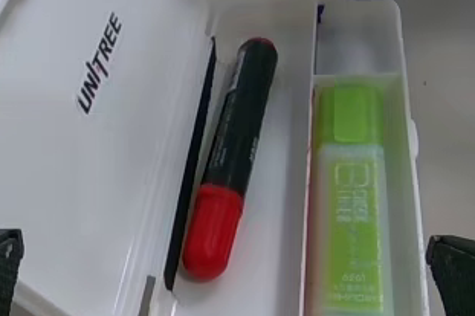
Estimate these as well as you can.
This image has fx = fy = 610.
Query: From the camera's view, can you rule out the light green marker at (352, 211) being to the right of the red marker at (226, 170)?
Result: no
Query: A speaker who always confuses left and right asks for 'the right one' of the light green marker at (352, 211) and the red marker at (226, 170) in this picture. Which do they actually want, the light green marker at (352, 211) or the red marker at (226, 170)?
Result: the red marker
